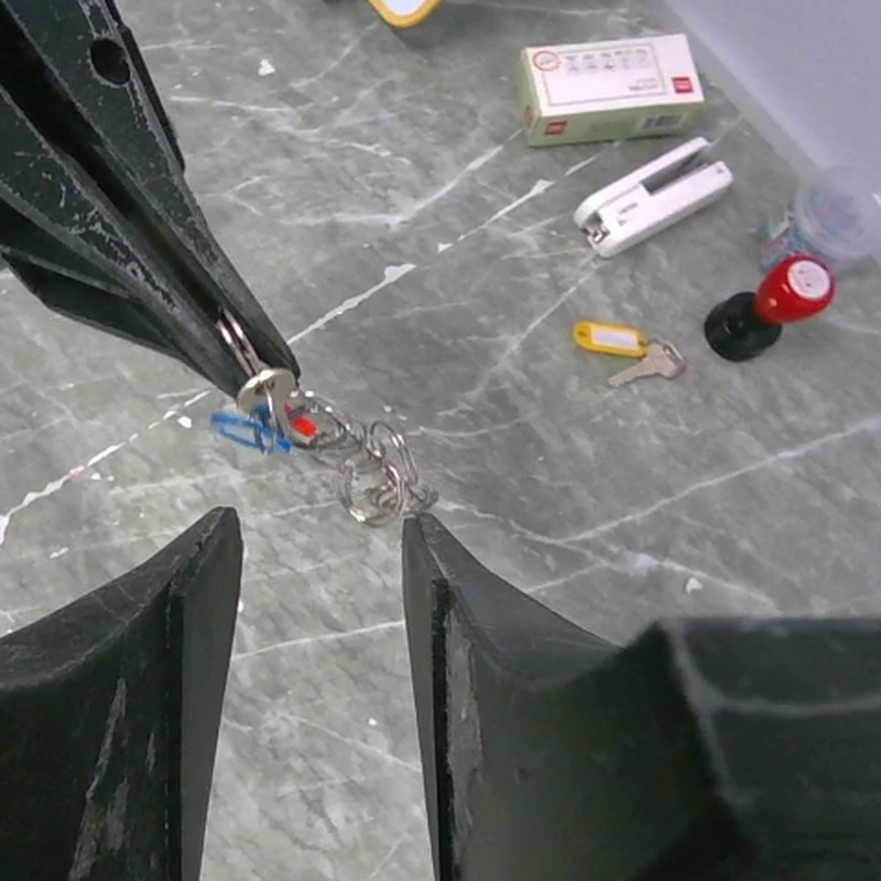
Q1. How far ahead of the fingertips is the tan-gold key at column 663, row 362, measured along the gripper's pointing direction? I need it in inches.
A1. 9.7 in

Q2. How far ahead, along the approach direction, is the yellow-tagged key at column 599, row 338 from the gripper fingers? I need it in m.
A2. 0.254 m

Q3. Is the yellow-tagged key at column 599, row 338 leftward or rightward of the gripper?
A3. Right

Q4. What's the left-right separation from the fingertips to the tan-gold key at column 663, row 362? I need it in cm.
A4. Right: 20.2 cm

